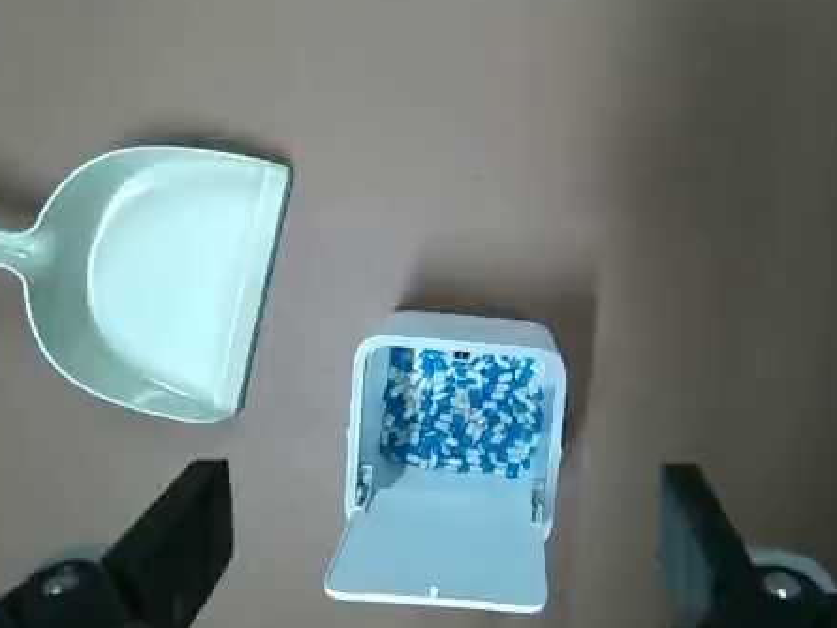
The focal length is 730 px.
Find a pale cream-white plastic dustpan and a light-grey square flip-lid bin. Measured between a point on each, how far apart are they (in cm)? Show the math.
Pale cream-white plastic dustpan: at (143, 256), depth ≈ 62.7 cm
Light-grey square flip-lid bin: at (457, 395), depth ≈ 62.3 cm
Gap in the image plane ≈ 29.6 cm
Depth gap = 62.7 - 62.3 = 0.4 cm
Straight-line distance = √(gap in the image plane² + depth gap²) = √(29.6² + 0.4²) = 29.6 cm
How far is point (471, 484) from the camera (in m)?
0.591
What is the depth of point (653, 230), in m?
0.616
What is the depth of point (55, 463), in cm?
64.8
